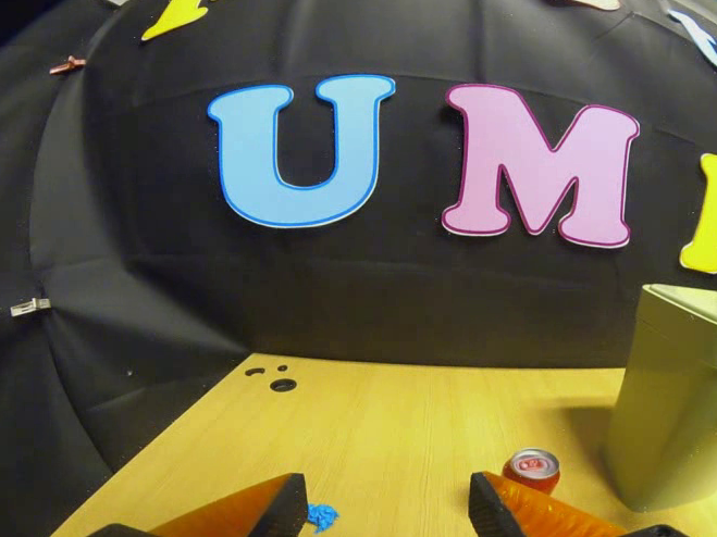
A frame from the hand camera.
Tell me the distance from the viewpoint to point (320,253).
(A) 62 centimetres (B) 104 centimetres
(A)

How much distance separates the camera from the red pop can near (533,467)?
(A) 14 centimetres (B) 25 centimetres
(B)

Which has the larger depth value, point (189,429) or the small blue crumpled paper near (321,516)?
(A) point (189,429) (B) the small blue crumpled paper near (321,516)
(A)

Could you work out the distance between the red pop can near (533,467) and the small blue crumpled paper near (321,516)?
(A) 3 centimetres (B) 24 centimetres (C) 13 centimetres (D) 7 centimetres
(B)

